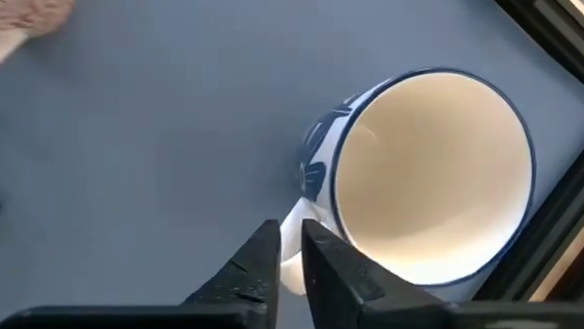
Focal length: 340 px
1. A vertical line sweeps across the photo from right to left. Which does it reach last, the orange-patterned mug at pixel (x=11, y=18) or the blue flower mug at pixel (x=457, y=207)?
The orange-patterned mug
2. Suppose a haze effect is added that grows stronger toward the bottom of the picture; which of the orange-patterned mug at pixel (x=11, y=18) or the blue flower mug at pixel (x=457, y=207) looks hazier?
The blue flower mug
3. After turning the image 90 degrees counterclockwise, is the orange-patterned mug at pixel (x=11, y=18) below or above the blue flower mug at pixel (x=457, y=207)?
Below
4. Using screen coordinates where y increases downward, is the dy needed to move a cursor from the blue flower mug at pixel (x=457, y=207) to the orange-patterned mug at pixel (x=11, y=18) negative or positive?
Negative
